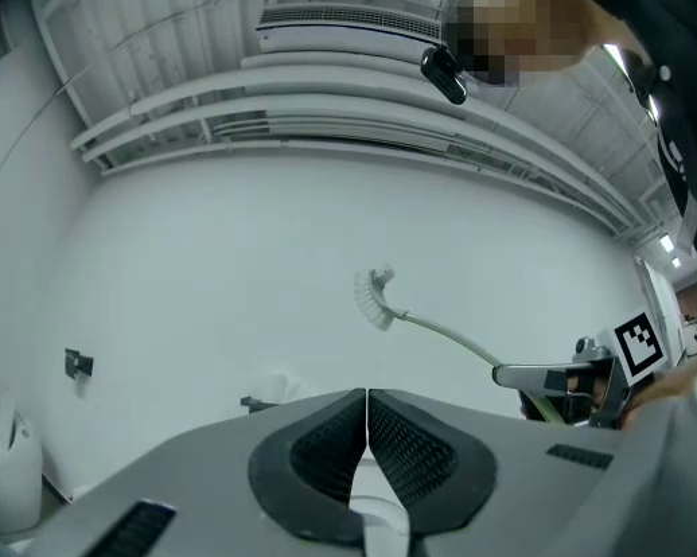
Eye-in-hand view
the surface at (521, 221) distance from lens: 1.2 metres
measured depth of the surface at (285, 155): 1.3 metres
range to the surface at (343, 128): 1.2 metres
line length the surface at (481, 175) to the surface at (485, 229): 0.7 metres
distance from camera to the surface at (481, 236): 1.1 metres
